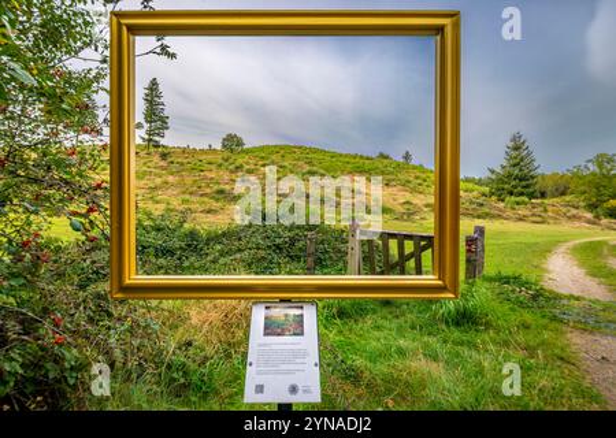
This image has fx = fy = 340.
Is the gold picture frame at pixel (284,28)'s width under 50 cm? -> No.
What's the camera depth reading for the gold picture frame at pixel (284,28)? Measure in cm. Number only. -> 116.2
